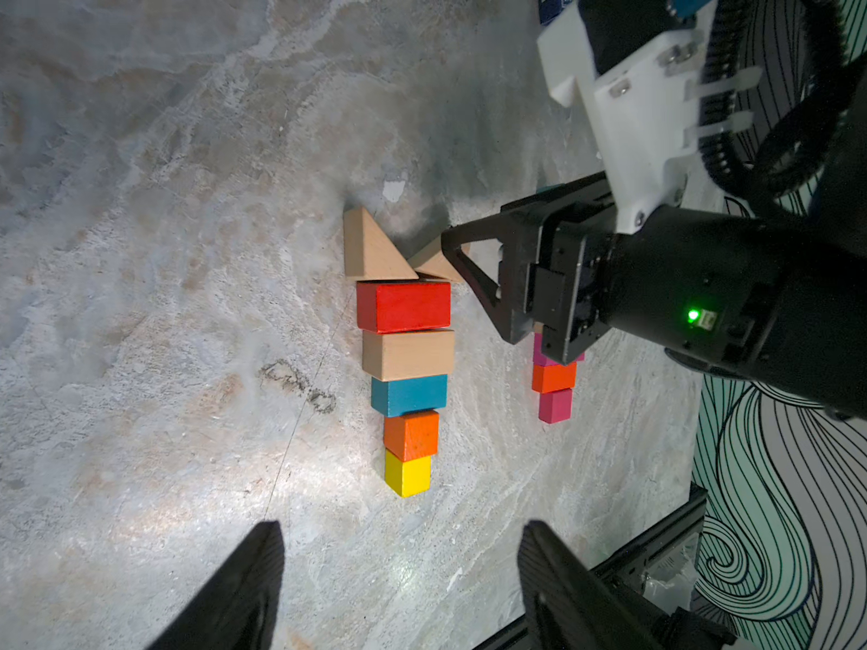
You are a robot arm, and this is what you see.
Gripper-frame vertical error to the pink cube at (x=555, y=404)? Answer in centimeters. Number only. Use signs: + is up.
-13.0
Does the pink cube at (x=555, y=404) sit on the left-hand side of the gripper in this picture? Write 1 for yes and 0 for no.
0
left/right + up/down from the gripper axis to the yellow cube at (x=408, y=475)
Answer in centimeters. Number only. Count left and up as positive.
[-0.8, -11.4]
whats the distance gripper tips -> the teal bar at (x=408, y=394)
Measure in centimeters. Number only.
15.7
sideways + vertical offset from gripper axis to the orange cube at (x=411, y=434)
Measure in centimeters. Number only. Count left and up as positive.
[-0.9, -8.6]
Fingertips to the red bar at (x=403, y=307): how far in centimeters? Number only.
15.6
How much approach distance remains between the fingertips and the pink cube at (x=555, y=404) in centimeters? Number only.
22.1
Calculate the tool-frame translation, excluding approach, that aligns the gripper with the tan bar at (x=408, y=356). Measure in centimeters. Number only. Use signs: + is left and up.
[-0.7, -3.6]
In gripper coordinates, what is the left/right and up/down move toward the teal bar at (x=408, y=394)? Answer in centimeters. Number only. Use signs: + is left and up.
[-0.7, -6.2]
